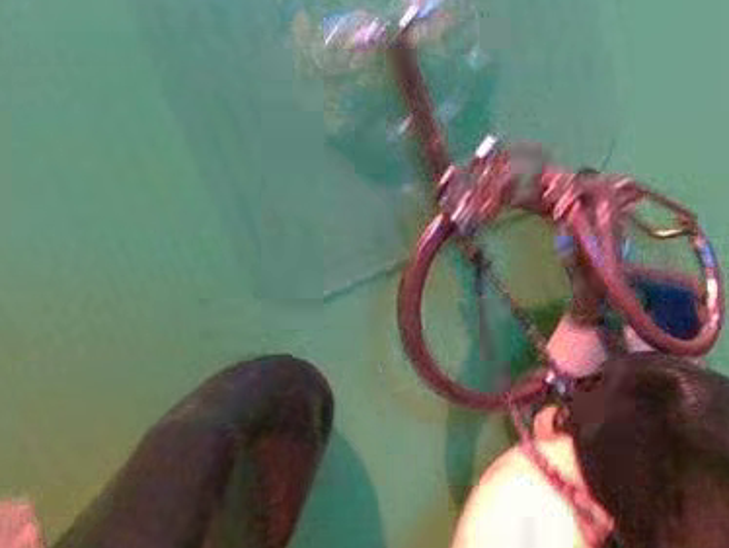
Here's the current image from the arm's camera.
Along the viewing direction, how far away is the spot at column 634, row 482, in metres? Number only.
0.087
Next: the spot at column 507, row 256 or the spot at column 230, row 469, which is closer to the camera?
spot at column 230, row 469
Depth estimate for the spot at column 638, row 396, please. Give it in metres. Number only.
0.089
Distance of the spot at column 30, row 256 from the lens, in metres? Number only.
0.102
distance from the spot at column 564, row 525 to the spot at column 230, row 469, in metres? Number only.
0.048
